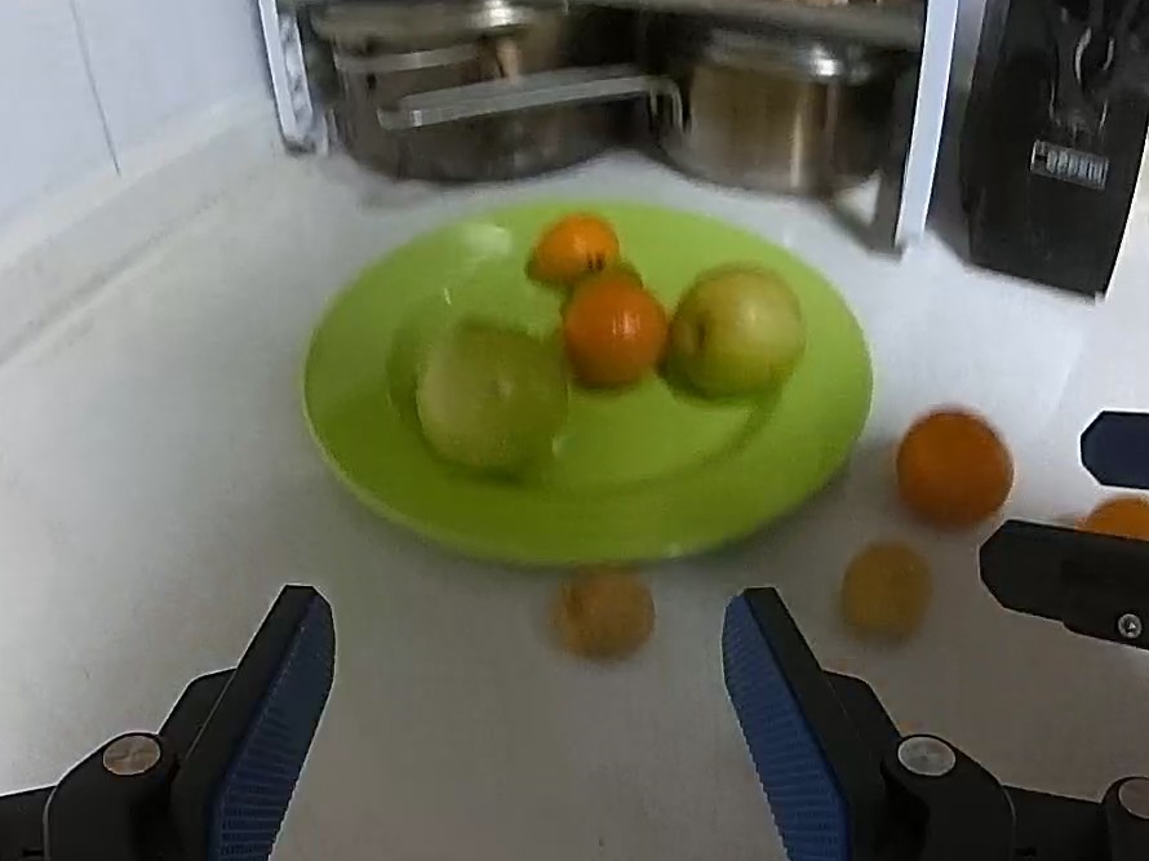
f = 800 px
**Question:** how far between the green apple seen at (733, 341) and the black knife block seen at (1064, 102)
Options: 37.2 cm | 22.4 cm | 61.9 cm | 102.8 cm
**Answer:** 22.4 cm

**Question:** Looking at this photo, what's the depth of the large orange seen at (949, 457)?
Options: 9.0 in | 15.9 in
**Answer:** 9.0 in

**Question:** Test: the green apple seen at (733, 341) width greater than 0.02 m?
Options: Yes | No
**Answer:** Yes

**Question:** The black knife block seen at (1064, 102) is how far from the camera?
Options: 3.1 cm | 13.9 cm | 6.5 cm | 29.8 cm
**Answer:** 29.8 cm

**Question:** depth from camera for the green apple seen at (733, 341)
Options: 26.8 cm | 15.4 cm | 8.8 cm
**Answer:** 26.8 cm

